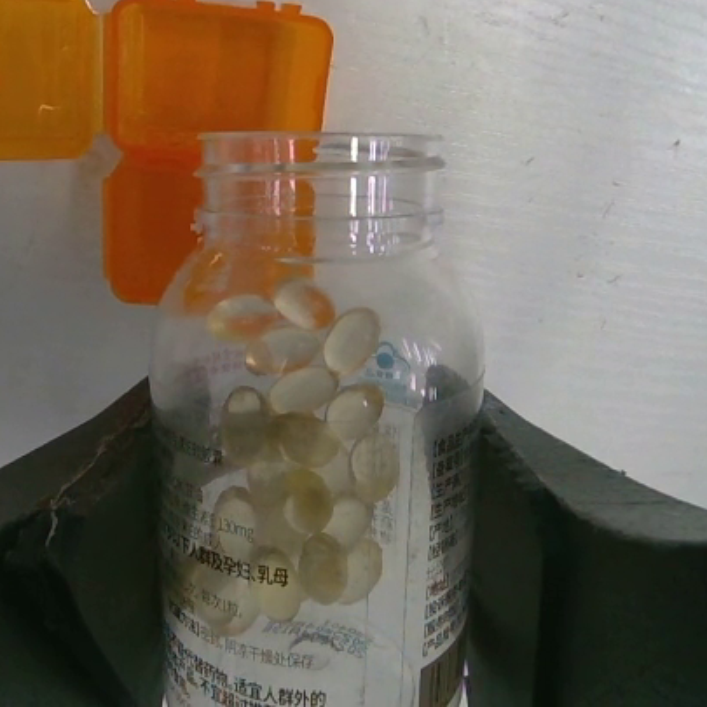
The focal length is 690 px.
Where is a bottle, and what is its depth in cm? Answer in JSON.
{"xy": [318, 365], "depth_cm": 9.3}
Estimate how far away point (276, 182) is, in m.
0.10
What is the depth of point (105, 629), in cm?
8.4
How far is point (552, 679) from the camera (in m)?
0.07
